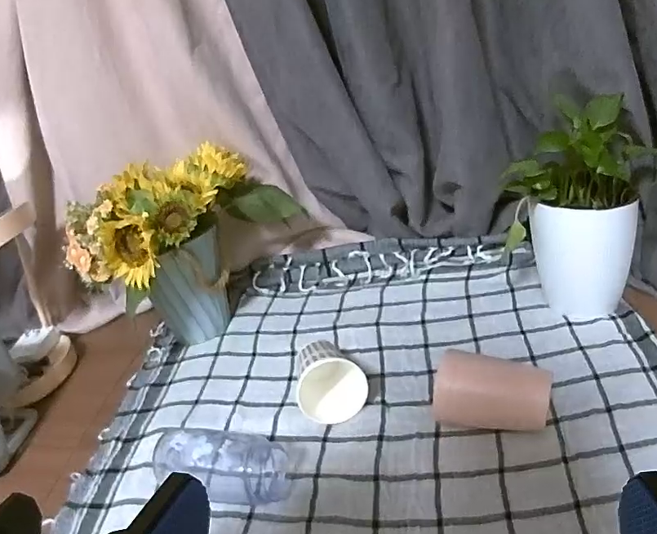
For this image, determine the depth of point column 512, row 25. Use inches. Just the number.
23.6

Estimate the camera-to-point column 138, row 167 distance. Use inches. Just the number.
27.2

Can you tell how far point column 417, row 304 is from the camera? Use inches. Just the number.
27.5

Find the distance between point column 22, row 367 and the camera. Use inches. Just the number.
27.6

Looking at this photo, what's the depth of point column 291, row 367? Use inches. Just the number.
24.9

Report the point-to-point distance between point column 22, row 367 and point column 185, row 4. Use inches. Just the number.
23.9

